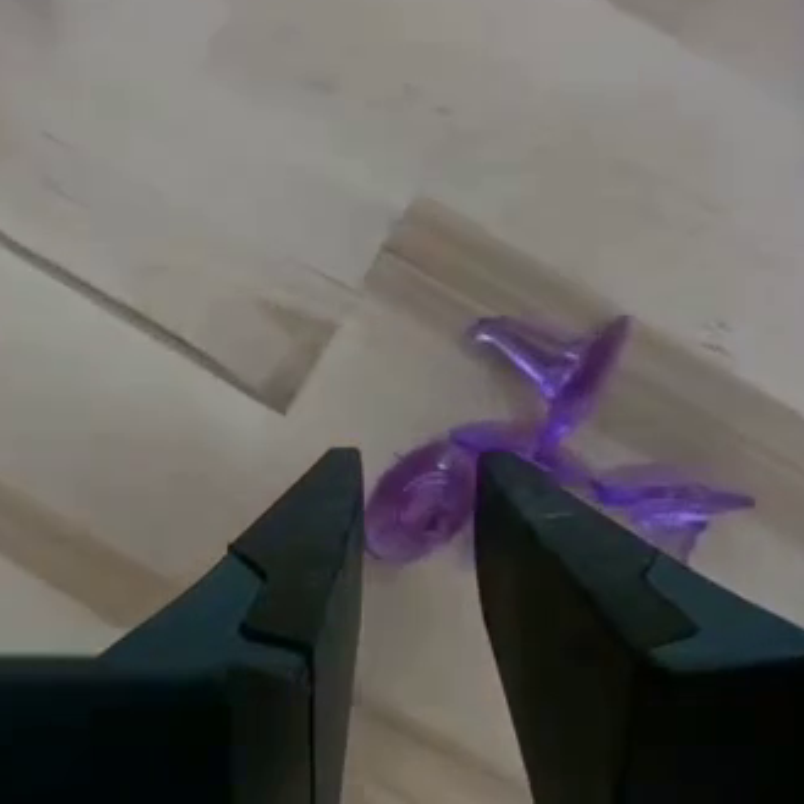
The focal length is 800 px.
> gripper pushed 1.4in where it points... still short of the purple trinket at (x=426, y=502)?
no
